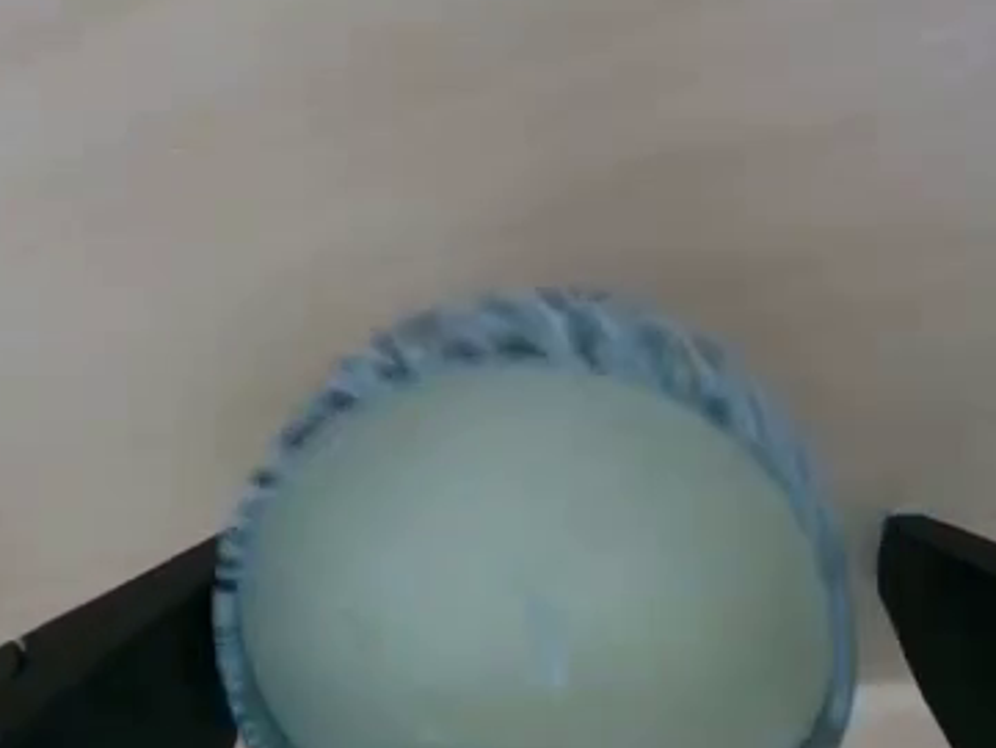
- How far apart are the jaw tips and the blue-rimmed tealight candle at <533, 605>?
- ~27 mm
